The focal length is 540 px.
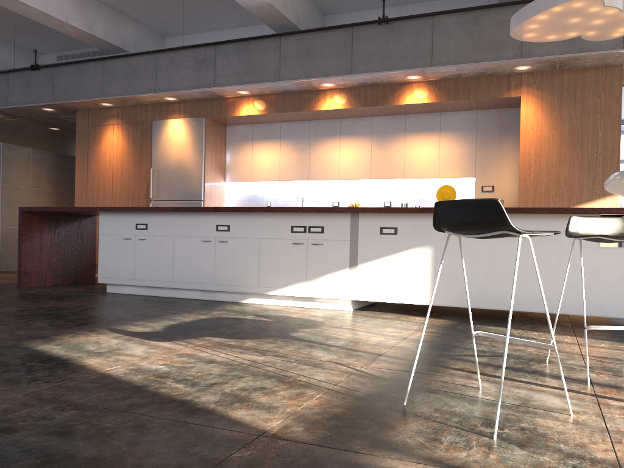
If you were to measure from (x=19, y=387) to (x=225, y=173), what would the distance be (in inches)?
258

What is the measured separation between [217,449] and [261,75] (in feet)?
20.5

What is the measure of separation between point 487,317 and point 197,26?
21.5 feet

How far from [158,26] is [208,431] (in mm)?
8210

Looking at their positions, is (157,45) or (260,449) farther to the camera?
(157,45)

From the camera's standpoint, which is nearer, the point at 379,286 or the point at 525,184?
the point at 379,286

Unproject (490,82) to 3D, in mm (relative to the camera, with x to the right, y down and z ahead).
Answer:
(1902, -1994, 6592)

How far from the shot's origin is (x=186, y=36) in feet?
29.1

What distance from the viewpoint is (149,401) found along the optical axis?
2.15 m

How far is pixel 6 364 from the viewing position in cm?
270

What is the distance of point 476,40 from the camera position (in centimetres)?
617

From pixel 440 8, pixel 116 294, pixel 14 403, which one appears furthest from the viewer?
pixel 440 8

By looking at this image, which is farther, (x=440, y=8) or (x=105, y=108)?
(x=105, y=108)

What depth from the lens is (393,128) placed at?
24.9 feet

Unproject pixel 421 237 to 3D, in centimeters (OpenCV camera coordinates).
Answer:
(76, -7, 477)

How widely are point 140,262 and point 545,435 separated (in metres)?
4.95

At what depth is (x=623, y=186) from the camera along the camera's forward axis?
2.09 metres

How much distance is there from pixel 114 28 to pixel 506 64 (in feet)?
18.5

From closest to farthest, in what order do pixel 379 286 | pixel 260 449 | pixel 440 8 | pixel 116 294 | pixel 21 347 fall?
pixel 260 449 → pixel 21 347 → pixel 379 286 → pixel 116 294 → pixel 440 8

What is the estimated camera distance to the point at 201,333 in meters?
3.68

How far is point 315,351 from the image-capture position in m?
3.19

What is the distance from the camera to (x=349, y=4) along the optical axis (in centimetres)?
757

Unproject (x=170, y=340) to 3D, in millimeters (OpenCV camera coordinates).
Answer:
(-1043, 599, 3420)
